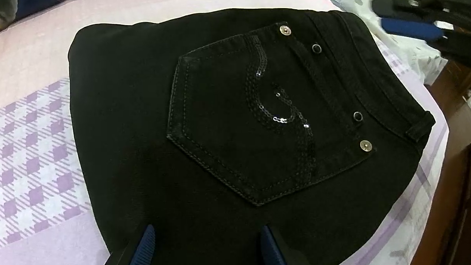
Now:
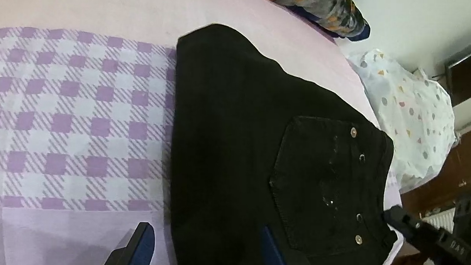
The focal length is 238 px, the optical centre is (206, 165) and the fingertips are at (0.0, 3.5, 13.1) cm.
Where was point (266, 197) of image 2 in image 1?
[172, 153]
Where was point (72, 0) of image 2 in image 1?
out of view
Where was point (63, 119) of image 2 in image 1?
[8, 174]
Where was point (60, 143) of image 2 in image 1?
[10, 191]
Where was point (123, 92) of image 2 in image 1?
[44, 130]
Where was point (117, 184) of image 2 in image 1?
[52, 202]
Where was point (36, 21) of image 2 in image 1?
out of view
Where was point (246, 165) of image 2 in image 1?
[133, 134]
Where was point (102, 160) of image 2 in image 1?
[38, 189]
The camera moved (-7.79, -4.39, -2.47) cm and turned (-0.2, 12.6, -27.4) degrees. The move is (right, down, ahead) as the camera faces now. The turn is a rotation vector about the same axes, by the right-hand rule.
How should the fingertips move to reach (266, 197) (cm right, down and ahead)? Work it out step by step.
Match in image 1: (172, 153)
Lens distortion: small
Corrected for the turn = (172, 153) rotated by (0.2, -12.6, 27.4) degrees = (128, 124)
Disparity in x = 128 − 266 = -138 px
Pixels from centre = 128 − 206 = -78 px
Depth = (focal length × move right − pixels from centre × move ahead) ÷ disparity = (238 × (-7.79) − (-78) × (-2.47)) ÷ (-138) = (-1854.02 − 192.66) ÷ (-138) = -2046.68 ÷ (-138) = 14.8 cm
Right of the camera = (x − centre x) × depth ÷ focal length = (266 − 206) × 14.8 ÷ 238 = 3.7 cm
Down from the camera = (y − centre y) × depth ÷ focal length = (197 − 165) × 14.8 ÷ 238 = 2.0 cm
Offset = (right, down, depth) − fingertips = (3.7, 2.0, 14.8) − (0.0, 3.5, 13.1) = (3.7, -1.5, 1.7) cm
If I closed now, would that point be between the fingertips? no
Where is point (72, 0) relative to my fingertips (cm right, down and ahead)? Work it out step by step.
Match in image 1: out of view, so can't triangulate
Estimated depth ≈ 15.4 cm
Right of the camera ≈ -12.4 cm
Down from the camera ≈ -15.2 cm
Offset = (right, down, depth) − fingertips = (-12.4, -15.2, 15.4) − (0.0, 3.5, 13.1) = (-12.4, -18.7, 2.3) cm
If I closed now, would that point be between the fingertips? no
